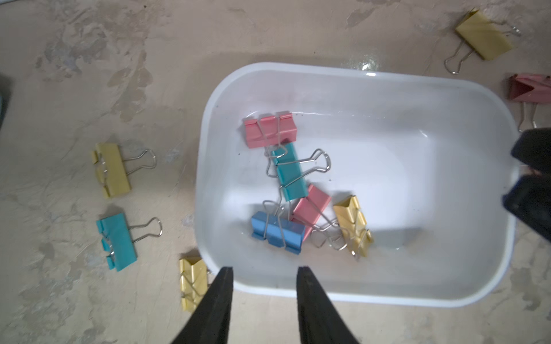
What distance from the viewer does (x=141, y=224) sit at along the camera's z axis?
200mm

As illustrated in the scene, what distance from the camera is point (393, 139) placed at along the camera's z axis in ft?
0.67

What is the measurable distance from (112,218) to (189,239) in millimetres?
75

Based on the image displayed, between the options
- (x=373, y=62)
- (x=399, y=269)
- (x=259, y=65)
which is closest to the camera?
(x=259, y=65)

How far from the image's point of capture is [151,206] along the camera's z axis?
0.20 metres

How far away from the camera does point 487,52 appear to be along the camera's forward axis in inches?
8.04

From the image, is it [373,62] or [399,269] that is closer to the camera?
[399,269]

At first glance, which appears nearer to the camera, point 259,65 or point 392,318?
point 259,65

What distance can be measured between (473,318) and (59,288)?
0.45 m

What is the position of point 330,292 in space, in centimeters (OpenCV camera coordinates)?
(4.7, 8.7, 14.2)

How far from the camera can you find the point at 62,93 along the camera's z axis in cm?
19.5

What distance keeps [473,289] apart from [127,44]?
0.37m

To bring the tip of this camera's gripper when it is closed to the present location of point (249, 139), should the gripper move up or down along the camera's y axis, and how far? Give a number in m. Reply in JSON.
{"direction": "up", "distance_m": 0.075}

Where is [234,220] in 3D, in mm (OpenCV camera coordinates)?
(-33, 51, 196)

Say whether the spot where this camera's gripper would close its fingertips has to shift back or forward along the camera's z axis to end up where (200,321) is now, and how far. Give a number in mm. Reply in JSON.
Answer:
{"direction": "back", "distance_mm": 32}

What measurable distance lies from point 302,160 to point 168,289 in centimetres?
18.9

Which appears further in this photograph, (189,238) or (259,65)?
(189,238)

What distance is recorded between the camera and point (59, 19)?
19.4 cm

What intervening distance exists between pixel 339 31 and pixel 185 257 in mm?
274

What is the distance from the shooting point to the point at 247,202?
0.20 m

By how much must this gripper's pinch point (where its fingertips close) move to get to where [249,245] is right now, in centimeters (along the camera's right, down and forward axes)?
(-1.8, 2.3, 9.8)

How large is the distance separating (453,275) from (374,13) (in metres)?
0.24

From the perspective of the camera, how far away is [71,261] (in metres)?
0.20

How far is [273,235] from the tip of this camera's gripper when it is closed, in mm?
90

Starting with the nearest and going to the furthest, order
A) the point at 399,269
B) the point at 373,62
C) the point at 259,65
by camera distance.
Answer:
the point at 259,65
the point at 399,269
the point at 373,62

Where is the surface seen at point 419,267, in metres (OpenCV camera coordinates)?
(0.144, 0.089, 0.182)

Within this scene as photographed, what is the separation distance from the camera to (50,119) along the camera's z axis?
19.5 centimetres
